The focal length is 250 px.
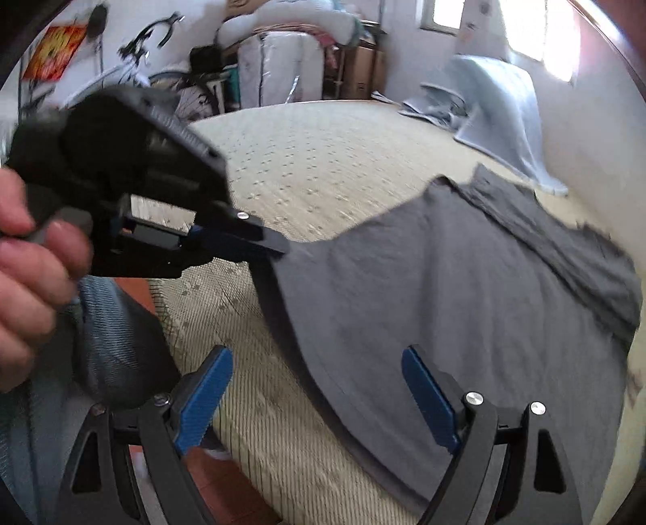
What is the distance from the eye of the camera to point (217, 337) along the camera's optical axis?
0.593ft

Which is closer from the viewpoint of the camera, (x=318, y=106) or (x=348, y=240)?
(x=348, y=240)

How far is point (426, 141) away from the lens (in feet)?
1.84

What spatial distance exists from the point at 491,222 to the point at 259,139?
47.7 cm

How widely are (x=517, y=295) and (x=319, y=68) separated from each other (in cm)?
131.6

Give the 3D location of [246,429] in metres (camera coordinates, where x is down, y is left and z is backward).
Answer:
(0.099, 0.048, -0.138)

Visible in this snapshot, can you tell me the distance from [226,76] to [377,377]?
5.877ft

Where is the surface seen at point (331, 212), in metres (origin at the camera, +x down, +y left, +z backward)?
(-0.082, -0.015, -0.295)

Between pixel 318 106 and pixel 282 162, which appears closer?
pixel 282 162

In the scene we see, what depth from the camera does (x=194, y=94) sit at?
103.3 centimetres

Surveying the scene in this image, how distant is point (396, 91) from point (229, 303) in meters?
1.67

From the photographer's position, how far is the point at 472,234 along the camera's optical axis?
27.2cm

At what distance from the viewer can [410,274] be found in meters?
0.22

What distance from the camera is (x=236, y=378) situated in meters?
0.16

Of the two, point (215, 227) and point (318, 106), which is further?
point (318, 106)

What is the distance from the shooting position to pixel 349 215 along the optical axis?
29.4cm

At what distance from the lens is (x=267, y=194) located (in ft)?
1.03
